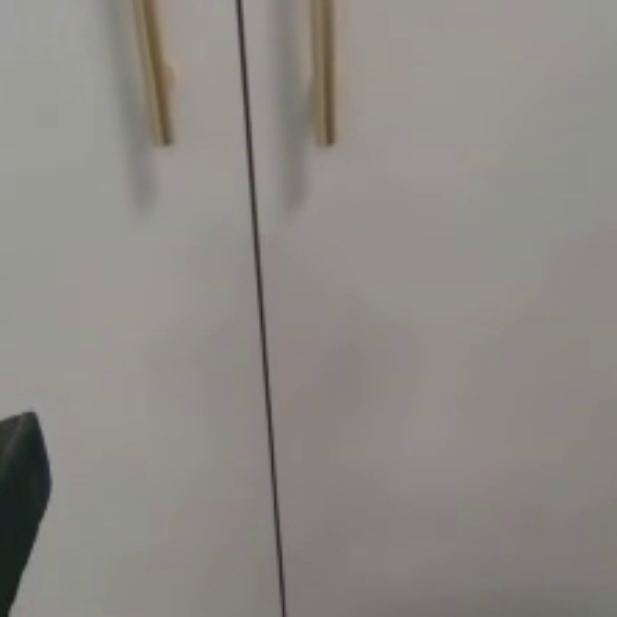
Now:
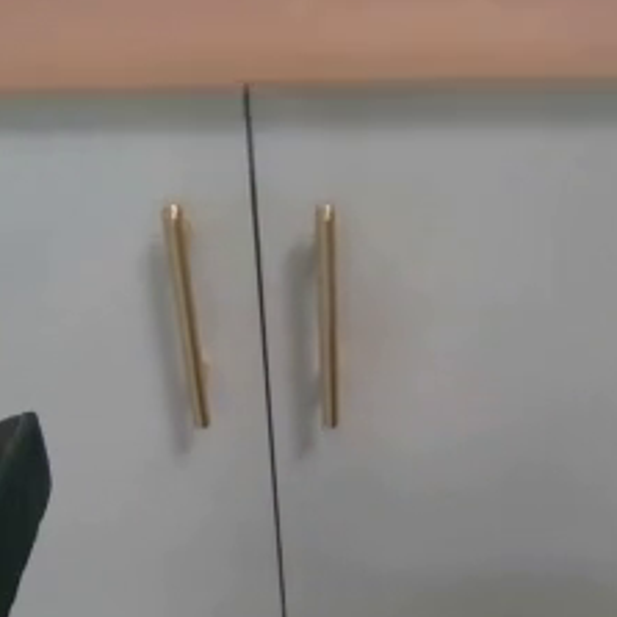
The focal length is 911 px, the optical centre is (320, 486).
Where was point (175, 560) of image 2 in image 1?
[141, 366]
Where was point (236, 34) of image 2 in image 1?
out of view
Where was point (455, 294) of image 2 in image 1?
out of view
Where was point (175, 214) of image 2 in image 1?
out of view
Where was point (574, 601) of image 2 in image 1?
[615, 423]
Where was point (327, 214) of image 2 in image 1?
out of view
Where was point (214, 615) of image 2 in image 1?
[189, 447]
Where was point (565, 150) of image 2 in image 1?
out of view
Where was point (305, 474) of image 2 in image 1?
[295, 238]
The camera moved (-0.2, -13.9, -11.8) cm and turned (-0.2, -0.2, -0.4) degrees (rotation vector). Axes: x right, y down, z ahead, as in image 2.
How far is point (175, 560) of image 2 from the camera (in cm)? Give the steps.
Match in image 1: (141, 366)
Lens distortion: small
With the camera's turn undone = (141, 366) rotated by (0.2, 0.2, 0.4) degrees = (145, 362)
Disparity in y = 362 − 560 = -198 px
Pixels from centre = 362 − 486 = -124 px
Depth = (focal length × move down − pixels from centre × move ahead) / disparity = (911 × (-13.9) − (-124) × (-11.8)) / (-198) = (-12662.9 − 1463.2) / (-198) = -14126.1 / (-198) = 71.3 cm
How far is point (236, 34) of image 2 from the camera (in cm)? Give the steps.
Match in image 1: out of view, so can't triangulate
Depth ≈ 46.3 cm
